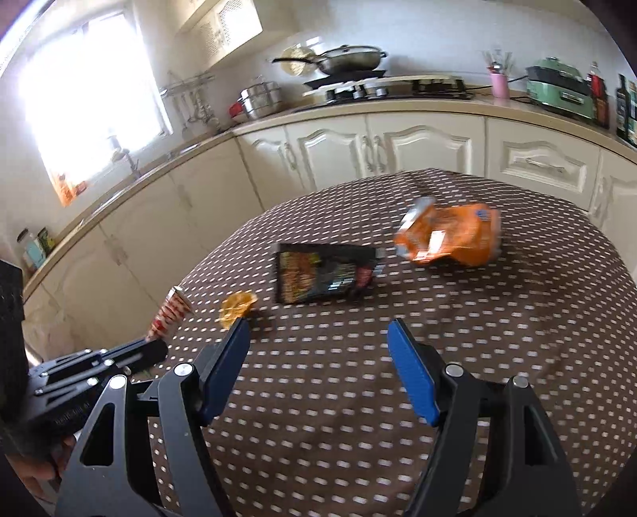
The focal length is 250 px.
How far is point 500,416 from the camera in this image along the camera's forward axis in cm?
5.1

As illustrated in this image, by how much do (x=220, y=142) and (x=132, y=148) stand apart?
0.70 meters

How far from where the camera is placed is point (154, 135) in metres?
1.36

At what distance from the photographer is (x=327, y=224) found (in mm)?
303

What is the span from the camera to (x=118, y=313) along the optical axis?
0.91m

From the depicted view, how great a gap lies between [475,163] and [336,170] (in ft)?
1.86

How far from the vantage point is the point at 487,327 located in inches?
5.55

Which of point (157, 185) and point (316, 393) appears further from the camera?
point (157, 185)

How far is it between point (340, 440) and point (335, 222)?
0.786 ft

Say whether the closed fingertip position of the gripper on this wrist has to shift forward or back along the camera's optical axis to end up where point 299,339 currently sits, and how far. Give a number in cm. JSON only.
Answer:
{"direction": "forward", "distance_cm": 5.4}

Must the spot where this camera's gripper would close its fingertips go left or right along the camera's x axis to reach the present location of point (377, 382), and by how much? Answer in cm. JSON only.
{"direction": "right", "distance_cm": 3.8}

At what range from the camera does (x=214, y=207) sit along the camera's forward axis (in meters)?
1.25

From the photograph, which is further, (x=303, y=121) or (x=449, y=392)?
(x=303, y=121)

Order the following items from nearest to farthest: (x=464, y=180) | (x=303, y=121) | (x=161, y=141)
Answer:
1. (x=464, y=180)
2. (x=303, y=121)
3. (x=161, y=141)

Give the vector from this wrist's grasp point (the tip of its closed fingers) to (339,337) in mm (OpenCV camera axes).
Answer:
(16, 21, 48)

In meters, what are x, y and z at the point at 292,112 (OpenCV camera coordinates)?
(-0.110, -0.676, 0.980)

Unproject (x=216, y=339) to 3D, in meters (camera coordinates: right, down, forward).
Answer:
(-0.091, 0.072, 0.202)

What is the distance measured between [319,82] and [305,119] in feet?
0.77

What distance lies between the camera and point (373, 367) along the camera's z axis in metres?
0.15

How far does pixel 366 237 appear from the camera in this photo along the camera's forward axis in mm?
262

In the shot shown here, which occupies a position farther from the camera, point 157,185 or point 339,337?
point 157,185

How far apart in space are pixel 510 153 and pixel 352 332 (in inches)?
29.11

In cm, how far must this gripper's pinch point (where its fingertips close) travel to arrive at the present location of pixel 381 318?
7.1

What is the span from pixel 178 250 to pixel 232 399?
119.3cm

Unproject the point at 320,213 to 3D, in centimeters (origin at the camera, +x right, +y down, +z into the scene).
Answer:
(0.5, -6.4, 33.1)

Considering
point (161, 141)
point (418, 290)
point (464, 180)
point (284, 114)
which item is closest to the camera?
point (418, 290)

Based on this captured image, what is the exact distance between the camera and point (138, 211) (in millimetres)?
914
